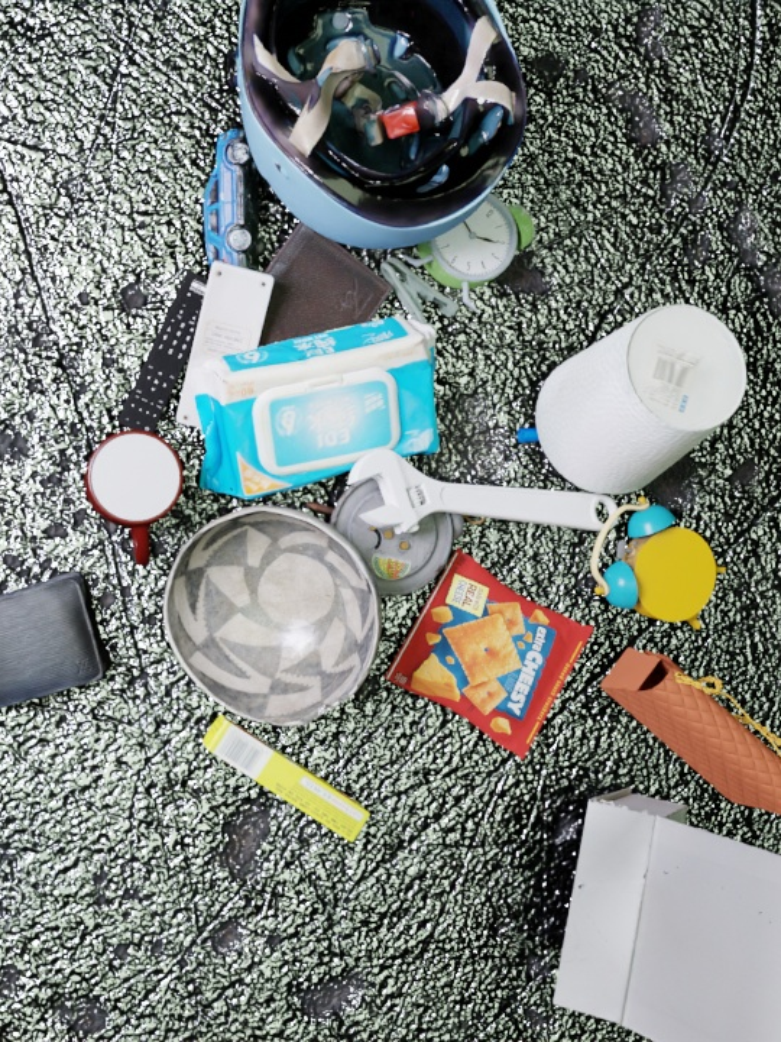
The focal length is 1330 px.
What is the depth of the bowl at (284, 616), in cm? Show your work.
Endpoints: (271, 506), (271, 724)
True size ≈ 17.7 cm
Size in pixels = 724 − 506 = 218 px
Depth = focal length × true size ÷ size in pixels = 1330 × 17.7 ÷ 218 = 108.0 cm
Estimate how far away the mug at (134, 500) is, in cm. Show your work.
Endpoints: (138, 429), (138, 564)
True size ≈ 10.8 cm
Size in pixels = 564 − 429 = 135 px
Depth = focal length × true size ÷ size in pixels = 1330 × 10.8 ÷ 135 = 106.4 cm
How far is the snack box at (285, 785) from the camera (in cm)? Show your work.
Endpoints: (208, 728), (364, 828)
True size ≈ 15.4 cm
Size in pixels = √((364 − 208)² + (828 − 728)²) = 185 px
Depth = focal length × true size ÷ size in pixels = 1330 × 15.4 ÷ 185 = 110.7 cm
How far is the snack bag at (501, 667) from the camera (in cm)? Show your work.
Endpoints: (422, 610), (562, 689)
True size ≈ 13.9 cm
Size in pixels = √((562 − 422)² + (689 − 610)²) = 161 px
Depth = focal length × true size ÷ size in pixels = 1330 × 13.9 ÷ 161 = 114.8 cm
